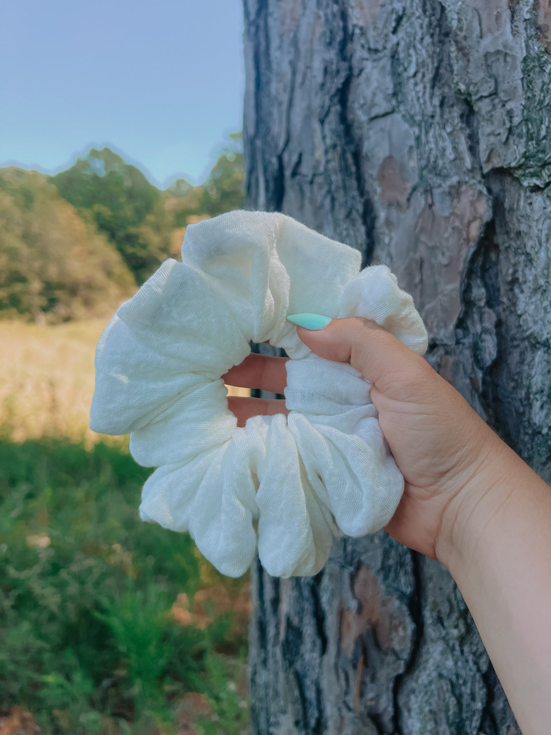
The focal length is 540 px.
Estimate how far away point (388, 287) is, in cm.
22.7
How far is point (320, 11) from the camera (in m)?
0.324
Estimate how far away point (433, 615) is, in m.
0.312
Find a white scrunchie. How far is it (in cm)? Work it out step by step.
Pixel: (267, 452)
Endpoints: (228, 214), (278, 575)
Size in the image = sqrt((278 - 228)^2 + (575 - 214)^2) = 364 px
Real size: about 16.0 cm
Depth = focal length * real size / size in the image = 540 * 16.0 / 364 = 23.7 cm
